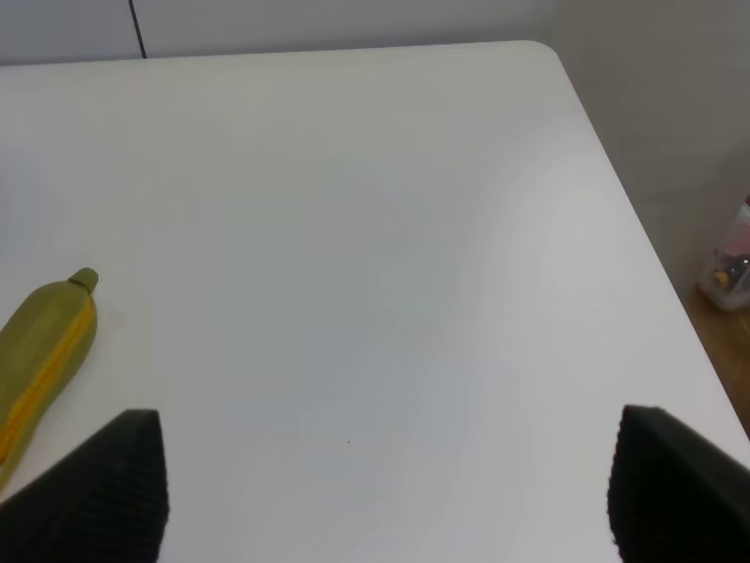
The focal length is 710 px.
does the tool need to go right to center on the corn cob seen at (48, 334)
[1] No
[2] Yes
1
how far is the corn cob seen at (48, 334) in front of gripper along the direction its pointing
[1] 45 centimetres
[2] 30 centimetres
2
